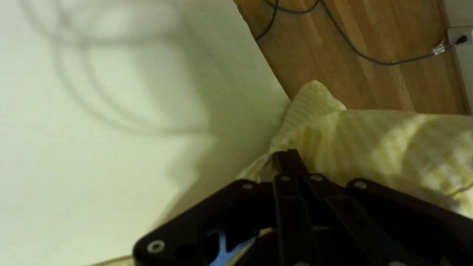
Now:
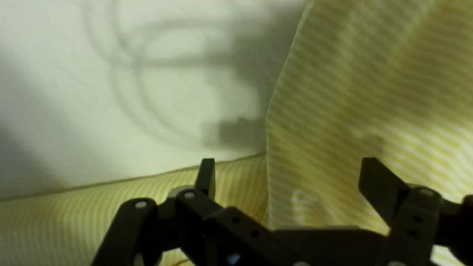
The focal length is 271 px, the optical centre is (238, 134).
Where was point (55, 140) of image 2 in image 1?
out of view
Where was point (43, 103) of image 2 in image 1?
out of view
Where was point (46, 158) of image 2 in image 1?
out of view
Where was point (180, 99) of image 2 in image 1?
out of view
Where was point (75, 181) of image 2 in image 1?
out of view
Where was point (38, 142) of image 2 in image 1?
out of view
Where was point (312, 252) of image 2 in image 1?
on the gripper
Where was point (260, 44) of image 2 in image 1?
out of view
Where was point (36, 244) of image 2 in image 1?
out of view
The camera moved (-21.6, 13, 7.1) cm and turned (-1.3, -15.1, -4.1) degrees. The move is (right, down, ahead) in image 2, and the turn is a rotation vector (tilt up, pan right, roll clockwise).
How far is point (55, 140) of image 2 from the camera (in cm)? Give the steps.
Match in image 1: out of view, so can't triangulate
Estimated depth ≈ 29.9 cm
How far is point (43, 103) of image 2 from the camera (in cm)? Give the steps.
Match in image 1: out of view, so can't triangulate
Estimated depth ≈ 28.7 cm
